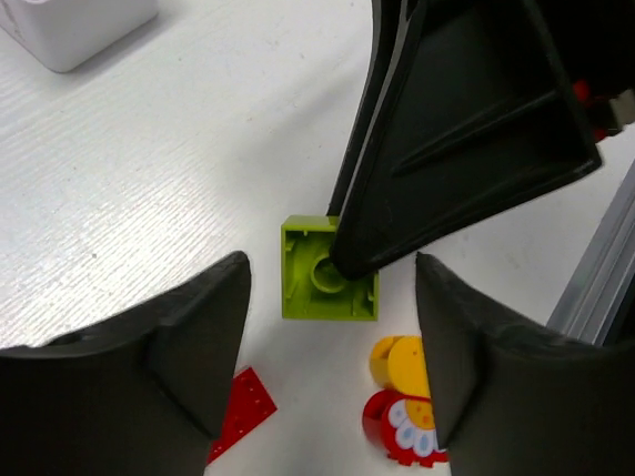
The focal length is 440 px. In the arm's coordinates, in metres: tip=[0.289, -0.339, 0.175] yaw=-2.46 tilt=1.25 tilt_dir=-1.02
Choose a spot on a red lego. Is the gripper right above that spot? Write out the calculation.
Red lego: at (250, 406)
Going straight down, the gripper lands at: (331, 262)
Offset right in the picture ≈ 0.003 m
Offset up in the picture ≈ -0.057 m
Picture right, in the arm's axes = (cos(yaw), sin(yaw)) = (cos(-2.46), sin(-2.46)) = (-0.777, -0.630)
Picture up, in the arm's axes = (-sin(yaw), cos(yaw)) = (0.630, -0.777)
Move = offset right × picture right + offset up × picture up = 0.003 × (-0.777, -0.630) + (-0.057) × (0.630, -0.777) = (-0.038, 0.042) m
Target = tip + move = (0.289, -0.339) + (-0.038, 0.042) = (0.251, -0.297) m
Length of the move = √((-0.038)² + 0.042²) = 0.057 m
Lined up (within 0.02 m)? 0.057 ≥ 0.02, so no
